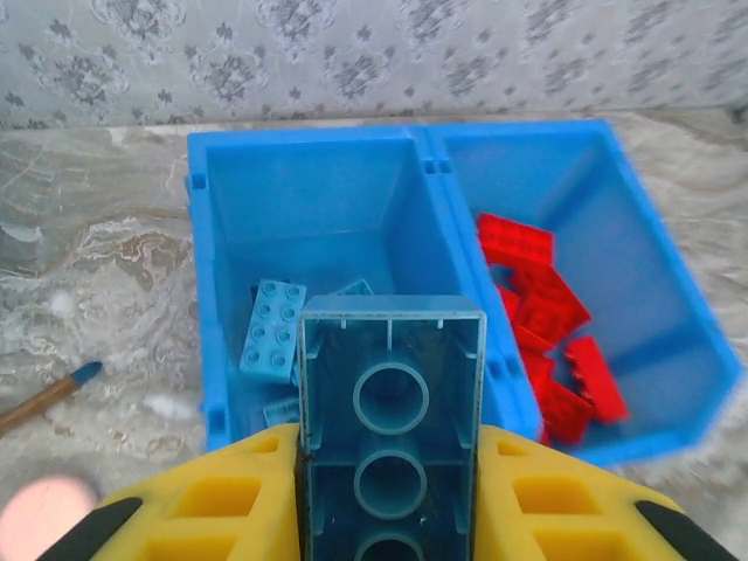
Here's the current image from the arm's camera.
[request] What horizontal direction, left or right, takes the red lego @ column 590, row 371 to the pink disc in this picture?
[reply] left
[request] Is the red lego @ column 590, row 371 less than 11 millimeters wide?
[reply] No
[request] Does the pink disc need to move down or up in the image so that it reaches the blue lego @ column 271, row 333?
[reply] up
